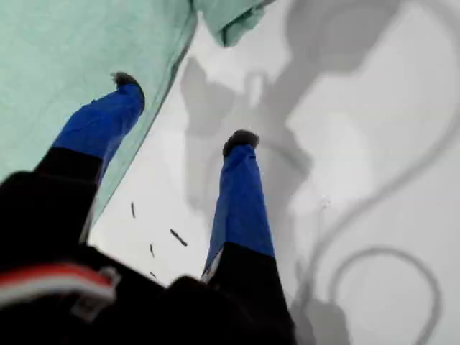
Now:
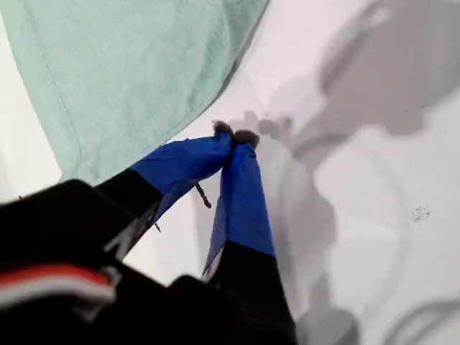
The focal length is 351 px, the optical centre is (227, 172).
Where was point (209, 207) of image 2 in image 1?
[188, 244]
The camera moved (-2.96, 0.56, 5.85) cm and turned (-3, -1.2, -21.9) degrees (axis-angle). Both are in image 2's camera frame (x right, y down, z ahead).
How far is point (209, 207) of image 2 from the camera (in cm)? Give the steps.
In image 1: (188, 244)
Lens distortion: small
Without the rotation = (188, 244) rotated by (3, 1.2, 21.9) degrees = (175, 207)
Shift in x = 175 − 209 = -34 px
Pixels from centre = 175 − 227 = -52 px
Depth = (focal length × move right − pixels from centre × move ahead) / shift = (351 × (-2.96) − (-52) × 5.85) / (-34) = (-1038.96 − (-304.2)) / (-34) = -734.76 / (-34) = 21.6 cm
